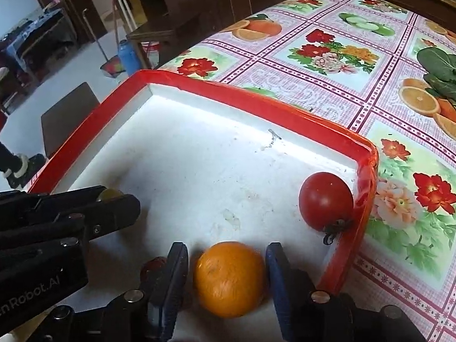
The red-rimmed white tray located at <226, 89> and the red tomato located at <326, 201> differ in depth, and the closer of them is the red tomato.
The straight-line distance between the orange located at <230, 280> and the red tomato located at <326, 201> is 5.9 centimetres.
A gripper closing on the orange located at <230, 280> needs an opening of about 3.1 centimetres.
